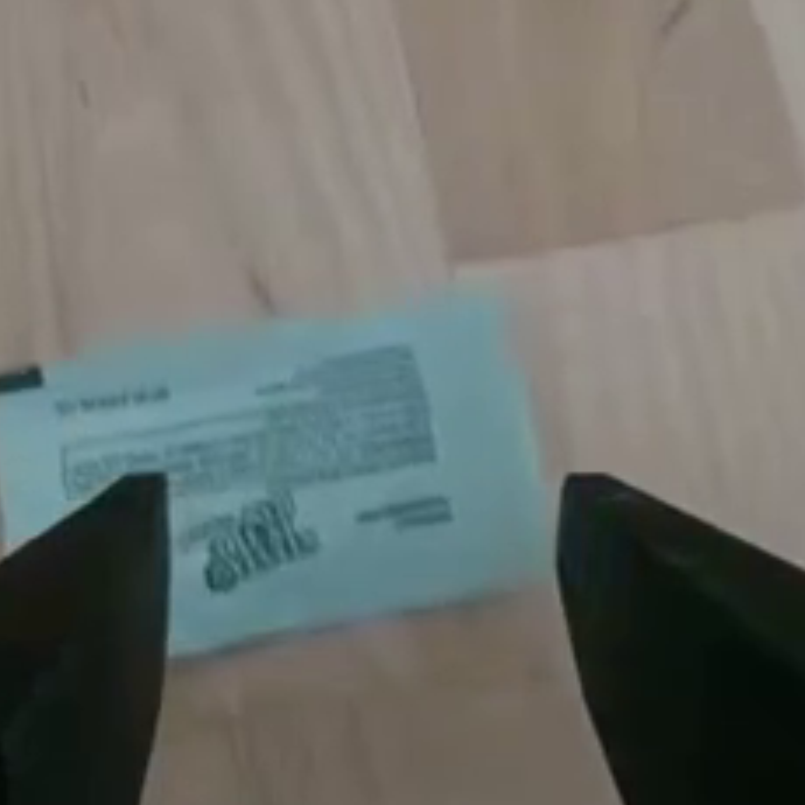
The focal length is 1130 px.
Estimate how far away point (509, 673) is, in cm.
12.5
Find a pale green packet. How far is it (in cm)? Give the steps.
Pixel: (334, 428)
Edges: (242, 329), (295, 629)
Size in the image = sqrt((295 - 242)^2 + (629 - 329)^2) = 305 px
Real size: about 3.4 cm
Depth = focal length * real size / size in the image = 1130 * 3.4 / 305 = 12.6 cm
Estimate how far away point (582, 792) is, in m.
0.123
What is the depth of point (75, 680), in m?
0.070
